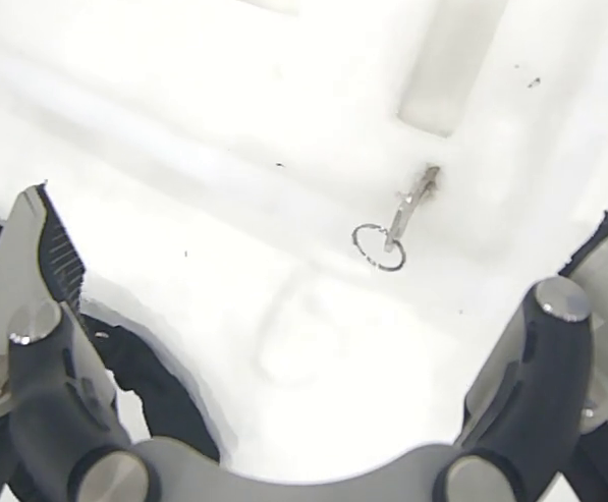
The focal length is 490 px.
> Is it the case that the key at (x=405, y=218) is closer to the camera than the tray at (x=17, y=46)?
Yes.
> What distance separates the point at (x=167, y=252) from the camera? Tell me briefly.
I'd say 27.1cm.
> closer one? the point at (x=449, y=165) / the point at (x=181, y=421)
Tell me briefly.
the point at (x=449, y=165)
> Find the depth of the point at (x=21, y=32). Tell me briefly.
Looks like 22.6cm.
